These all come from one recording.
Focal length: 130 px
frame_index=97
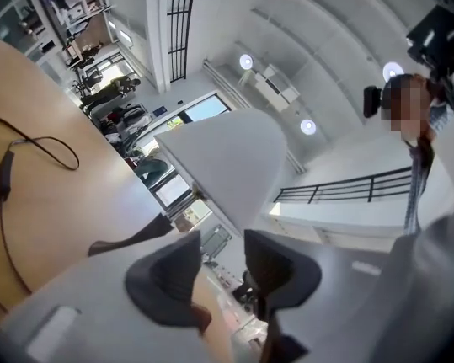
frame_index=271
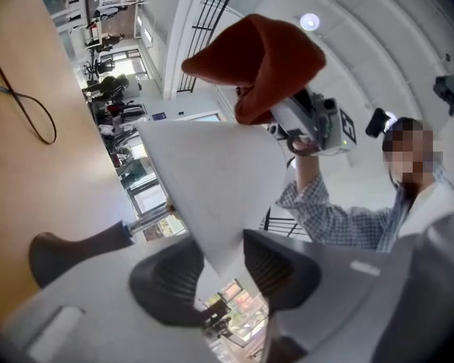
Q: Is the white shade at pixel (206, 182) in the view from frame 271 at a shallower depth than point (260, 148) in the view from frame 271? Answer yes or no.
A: Yes.
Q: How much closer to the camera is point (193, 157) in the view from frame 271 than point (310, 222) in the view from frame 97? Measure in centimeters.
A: 227
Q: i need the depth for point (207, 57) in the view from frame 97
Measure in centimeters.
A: 336
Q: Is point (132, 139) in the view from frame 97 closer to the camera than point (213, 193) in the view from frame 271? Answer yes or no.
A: No.
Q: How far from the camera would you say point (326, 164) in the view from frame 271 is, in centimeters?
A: 351
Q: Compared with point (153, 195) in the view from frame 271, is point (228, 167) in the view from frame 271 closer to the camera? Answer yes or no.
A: Yes.
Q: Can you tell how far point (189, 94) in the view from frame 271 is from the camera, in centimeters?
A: 401
